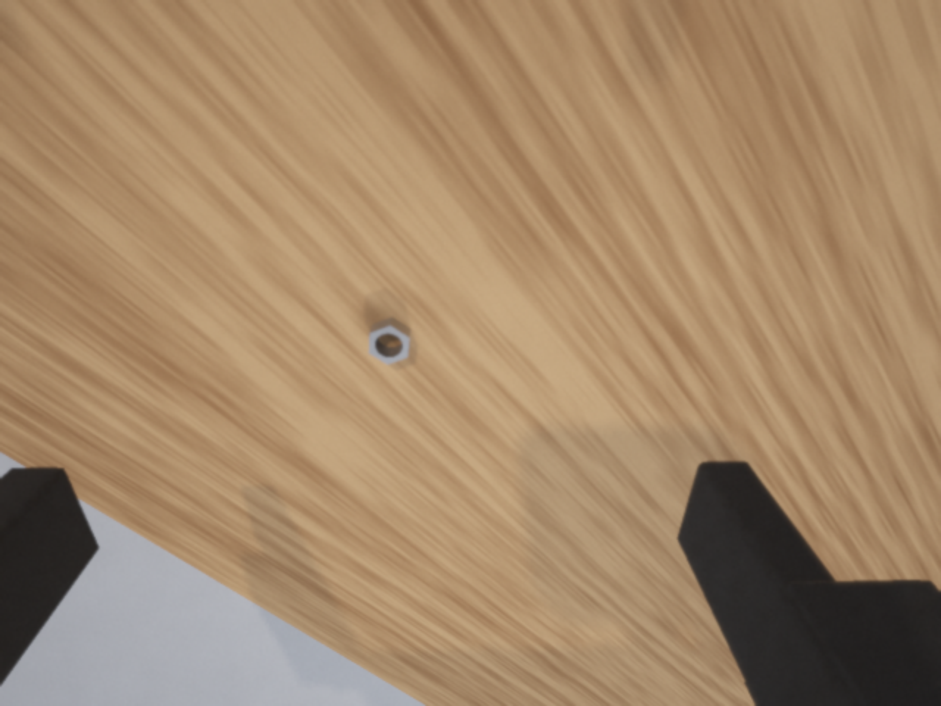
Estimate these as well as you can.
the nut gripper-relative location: 0.6 centimetres to the left / 0.6 centimetres up / 4.6 centimetres forward.
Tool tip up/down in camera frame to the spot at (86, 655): Down.
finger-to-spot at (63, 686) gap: 21.7 centimetres.
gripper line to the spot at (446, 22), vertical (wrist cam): 7.7 centimetres up.
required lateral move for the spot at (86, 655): Left.
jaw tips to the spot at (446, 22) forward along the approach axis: 4.5 centimetres.
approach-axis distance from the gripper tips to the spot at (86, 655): 5.6 centimetres.
